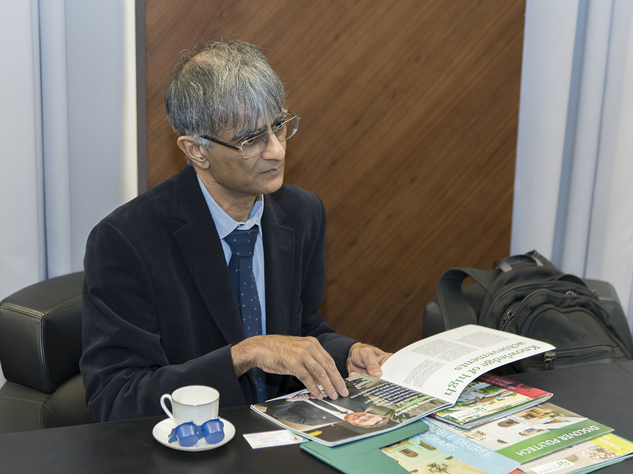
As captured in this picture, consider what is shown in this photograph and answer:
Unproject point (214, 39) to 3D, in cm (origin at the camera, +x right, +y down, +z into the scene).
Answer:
(-32, -62, 189)

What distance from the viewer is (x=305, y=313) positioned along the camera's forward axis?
175 centimetres

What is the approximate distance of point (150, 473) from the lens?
0.87 meters

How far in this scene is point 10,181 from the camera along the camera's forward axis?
1.84 metres

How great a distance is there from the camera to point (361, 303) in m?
2.30

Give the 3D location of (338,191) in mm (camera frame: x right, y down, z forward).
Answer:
(80, -166, 2182)

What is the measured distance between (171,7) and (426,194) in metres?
1.13

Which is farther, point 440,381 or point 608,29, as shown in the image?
point 608,29

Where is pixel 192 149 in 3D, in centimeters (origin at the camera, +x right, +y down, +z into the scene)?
(-30, -22, 146)

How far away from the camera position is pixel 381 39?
2.12m

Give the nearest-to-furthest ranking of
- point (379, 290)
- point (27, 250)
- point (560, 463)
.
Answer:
1. point (560, 463)
2. point (27, 250)
3. point (379, 290)

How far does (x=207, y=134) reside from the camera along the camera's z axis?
4.60 feet

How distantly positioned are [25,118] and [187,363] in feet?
3.59

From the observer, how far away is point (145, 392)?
1.16 m

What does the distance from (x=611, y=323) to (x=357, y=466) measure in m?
1.17

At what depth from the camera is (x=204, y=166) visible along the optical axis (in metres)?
1.48

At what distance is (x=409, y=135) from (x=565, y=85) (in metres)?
0.73

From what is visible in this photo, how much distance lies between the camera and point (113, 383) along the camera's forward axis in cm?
121

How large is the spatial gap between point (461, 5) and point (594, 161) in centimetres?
88

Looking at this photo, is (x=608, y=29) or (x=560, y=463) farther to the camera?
(x=608, y=29)

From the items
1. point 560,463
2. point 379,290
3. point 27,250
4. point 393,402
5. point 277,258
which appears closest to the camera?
point 560,463

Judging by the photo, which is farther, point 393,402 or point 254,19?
point 254,19

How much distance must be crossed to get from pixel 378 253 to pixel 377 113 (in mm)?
523
